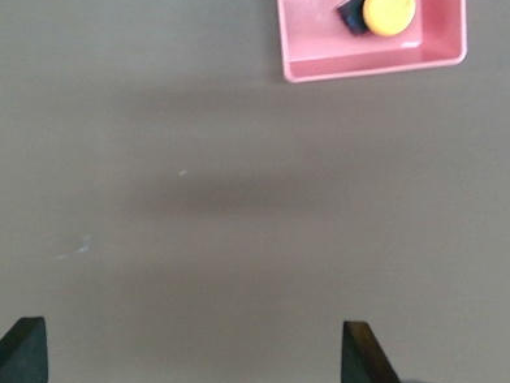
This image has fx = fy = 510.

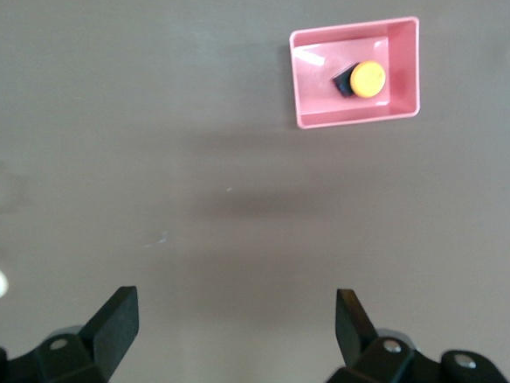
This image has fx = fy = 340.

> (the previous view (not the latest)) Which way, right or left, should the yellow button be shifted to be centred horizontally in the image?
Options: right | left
left
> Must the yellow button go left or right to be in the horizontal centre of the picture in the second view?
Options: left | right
left
